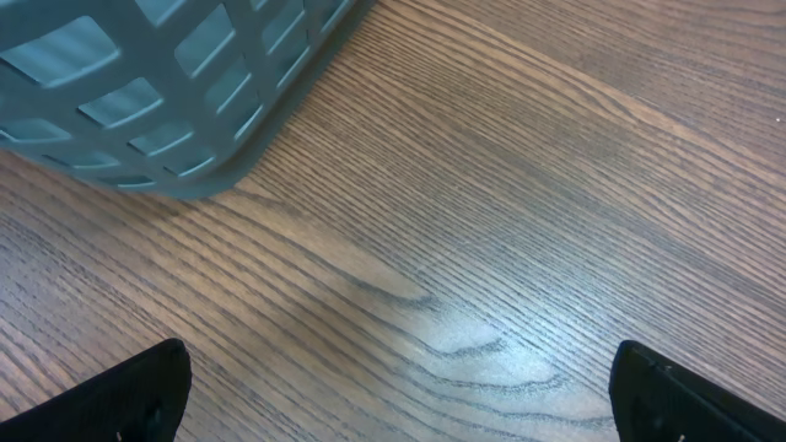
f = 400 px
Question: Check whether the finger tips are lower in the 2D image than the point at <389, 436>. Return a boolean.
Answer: False

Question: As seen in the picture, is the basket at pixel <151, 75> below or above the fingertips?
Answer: Above

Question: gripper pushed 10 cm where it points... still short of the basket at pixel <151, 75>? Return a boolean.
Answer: False

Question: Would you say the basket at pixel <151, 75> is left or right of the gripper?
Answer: left

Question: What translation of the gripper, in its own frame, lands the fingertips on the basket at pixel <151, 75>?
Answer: Left by 6.6 cm, then up by 6.1 cm, then forward by 4.5 cm

